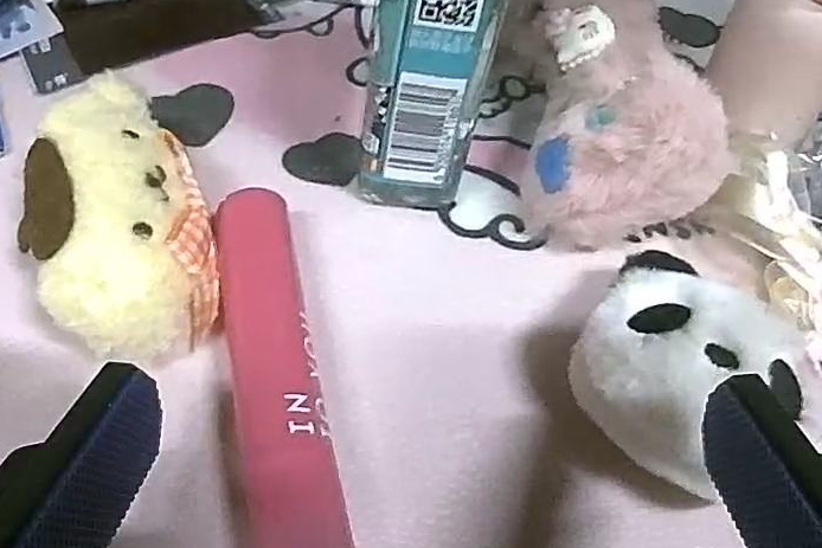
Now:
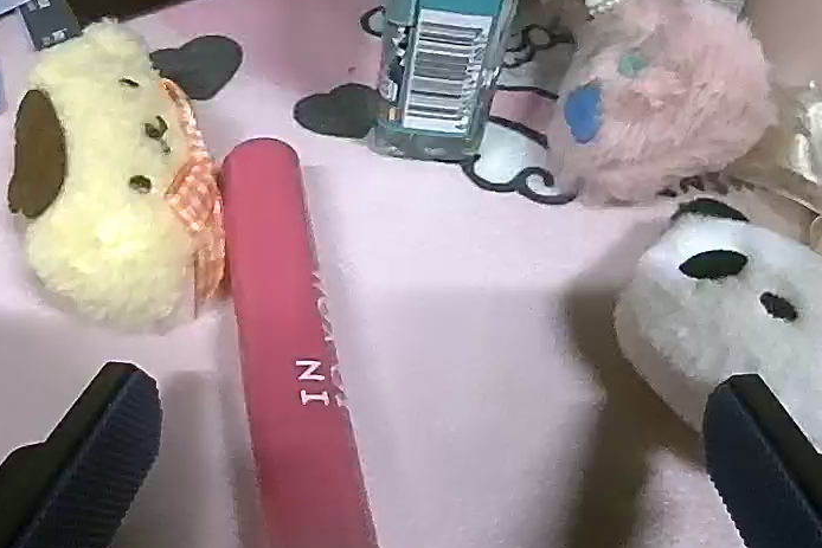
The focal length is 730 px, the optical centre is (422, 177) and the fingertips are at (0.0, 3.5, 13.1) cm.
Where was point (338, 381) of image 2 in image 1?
[322, 413]
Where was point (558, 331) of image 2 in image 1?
[523, 370]
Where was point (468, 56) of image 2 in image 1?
[444, 114]
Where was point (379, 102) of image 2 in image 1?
[362, 153]
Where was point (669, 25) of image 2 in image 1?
[634, 83]
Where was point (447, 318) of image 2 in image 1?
[421, 357]
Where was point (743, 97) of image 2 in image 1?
[701, 151]
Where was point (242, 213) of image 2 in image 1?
[234, 258]
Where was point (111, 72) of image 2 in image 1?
[115, 123]
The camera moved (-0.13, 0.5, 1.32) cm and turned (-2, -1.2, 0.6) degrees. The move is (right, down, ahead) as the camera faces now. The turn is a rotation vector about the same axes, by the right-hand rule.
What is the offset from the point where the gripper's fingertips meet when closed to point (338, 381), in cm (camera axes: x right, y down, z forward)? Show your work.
Match in image 1: (322, 413)
Lens distortion: small
Without the rotation = (322, 413) rotated by (2, 1.2, -0.6) degrees = (341, 386)
Parallax in y = 386 − 381 = 5 px, too small to triangulate
Estimated depth ≈ 11.7 cm
Right of the camera = (x − centre x) × depth / focal length = (338 − 422) × 11.7 / 730 = -1.3 cm
Down from the camera = (y − centre y) × depth / focal length = (381 − 177) × 11.7 / 730 = 3.3 cm
Offset = (right, down, depth) − fingertips = (-1.3, 3.3, 11.7) − (0.0, 3.5, 13.1) = (-1.3, -0.2, -1.4) cm
Between the fingers? yes
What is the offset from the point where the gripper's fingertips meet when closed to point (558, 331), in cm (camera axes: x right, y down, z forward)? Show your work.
Match in image 1: (523, 370)
Lens distortion: small
Without the rotation = (523, 370) rotated by (2, 1.2, -0.6) degrees = (540, 342)
Parallax in x = 540 − 558 = -18 px
Pixels from centre = 540 − 422 = 118 px
Depth = (focal length × move right − pixels from centre × move ahead) / parallax = (730 × (-0.13) − 118 × 1.32) / (-18) = (-94.9 − 155.76) / (-18) = -250.66 / (-18) = 13.9 cm
Right of the camera = (x − centre x) × depth / focal length = (558 − 422) × 13.9 / 730 = 2.6 cm
Down from the camera = (y − centre y) × depth / focal length = (331 − 177) × 13.9 / 730 = 2.9 cm
Offset = (right, down, depth) − fingertips = (2.6, 2.9, 13.9) − (0.0, 3.5, 13.1) = (2.6, -0.6, 0.8) cm
Between the fingers? maybe
